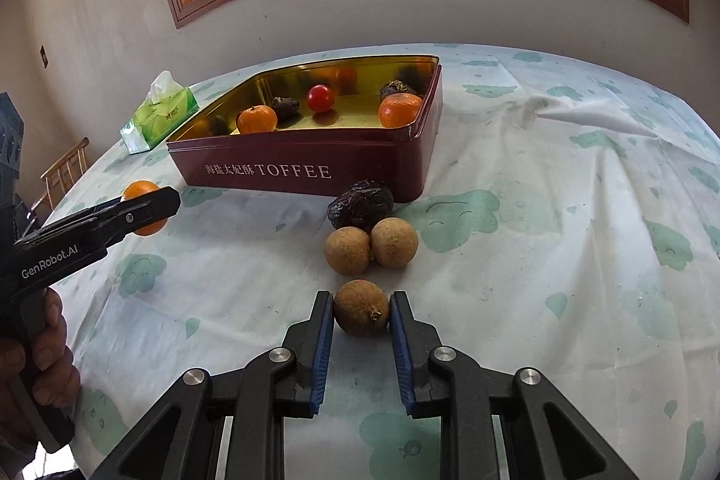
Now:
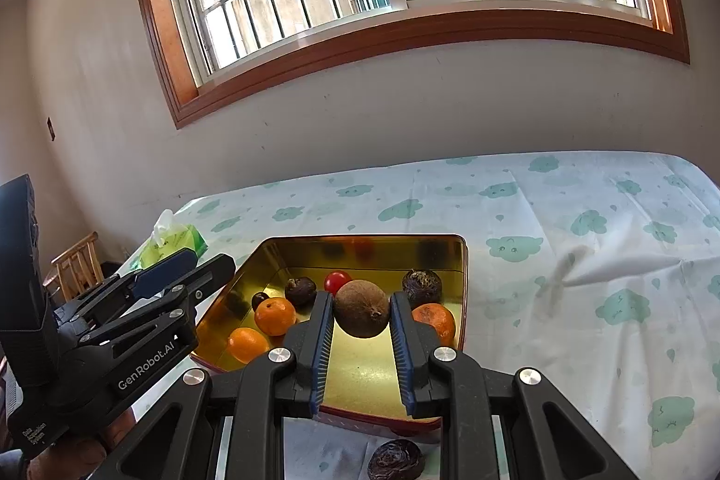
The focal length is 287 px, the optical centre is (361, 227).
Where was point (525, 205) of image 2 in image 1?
[504, 71]
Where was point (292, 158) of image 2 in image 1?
[287, 47]
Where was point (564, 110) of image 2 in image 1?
[554, 25]
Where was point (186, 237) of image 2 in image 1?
[180, 98]
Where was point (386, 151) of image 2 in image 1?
[379, 41]
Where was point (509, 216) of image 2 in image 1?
[487, 75]
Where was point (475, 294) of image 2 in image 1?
[449, 109]
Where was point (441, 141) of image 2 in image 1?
[432, 35]
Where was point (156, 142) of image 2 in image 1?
[154, 44]
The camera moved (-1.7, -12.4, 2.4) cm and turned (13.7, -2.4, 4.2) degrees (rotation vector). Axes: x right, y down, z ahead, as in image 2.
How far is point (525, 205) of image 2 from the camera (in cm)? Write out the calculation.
Match in image 1: (504, 71)
Lens distortion: too large to triangulate
Depth ≈ 33.7 cm
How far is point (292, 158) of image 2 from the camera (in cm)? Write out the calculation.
Match in image 1: (287, 47)
Lens distortion: too large to triangulate
Depth ≈ 73.5 cm
